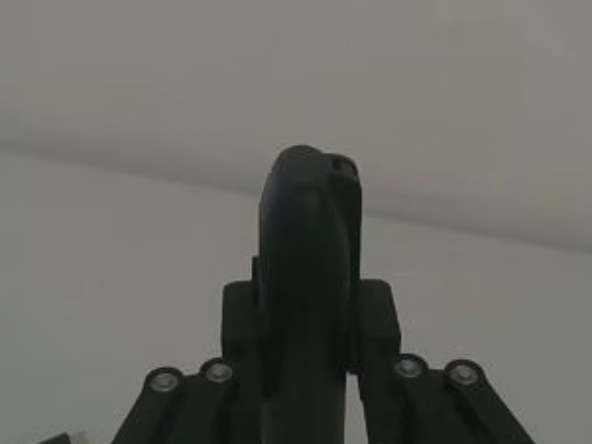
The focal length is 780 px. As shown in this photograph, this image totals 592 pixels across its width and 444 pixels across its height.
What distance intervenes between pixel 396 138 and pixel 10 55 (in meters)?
0.294

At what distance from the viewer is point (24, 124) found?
23.23 inches

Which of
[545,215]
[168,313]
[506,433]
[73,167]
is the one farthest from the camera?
[73,167]

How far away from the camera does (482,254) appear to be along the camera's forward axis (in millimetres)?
472

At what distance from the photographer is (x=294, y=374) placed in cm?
15.9

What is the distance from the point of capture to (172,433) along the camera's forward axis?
140 millimetres

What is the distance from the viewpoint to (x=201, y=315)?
402mm

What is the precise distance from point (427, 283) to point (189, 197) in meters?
0.159

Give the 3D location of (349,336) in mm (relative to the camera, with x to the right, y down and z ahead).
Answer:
(11, 23, 161)

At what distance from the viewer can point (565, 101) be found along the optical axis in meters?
0.464

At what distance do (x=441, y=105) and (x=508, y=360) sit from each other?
172 millimetres

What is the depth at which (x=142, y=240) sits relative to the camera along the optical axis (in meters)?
0.456

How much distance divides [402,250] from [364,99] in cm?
10.3

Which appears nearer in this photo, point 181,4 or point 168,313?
point 168,313

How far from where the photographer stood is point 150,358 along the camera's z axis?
1.231 ft

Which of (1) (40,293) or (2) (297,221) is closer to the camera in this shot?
(2) (297,221)

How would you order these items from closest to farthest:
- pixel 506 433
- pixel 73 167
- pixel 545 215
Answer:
pixel 506 433, pixel 545 215, pixel 73 167

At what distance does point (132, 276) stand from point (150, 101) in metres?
0.168

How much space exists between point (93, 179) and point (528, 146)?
0.287 meters

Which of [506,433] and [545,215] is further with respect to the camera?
[545,215]

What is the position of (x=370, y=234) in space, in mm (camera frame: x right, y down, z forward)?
(46, 7, 486)

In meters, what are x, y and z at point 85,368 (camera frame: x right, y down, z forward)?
(-0.099, 0.068, 0.370)

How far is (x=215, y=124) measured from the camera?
543 mm
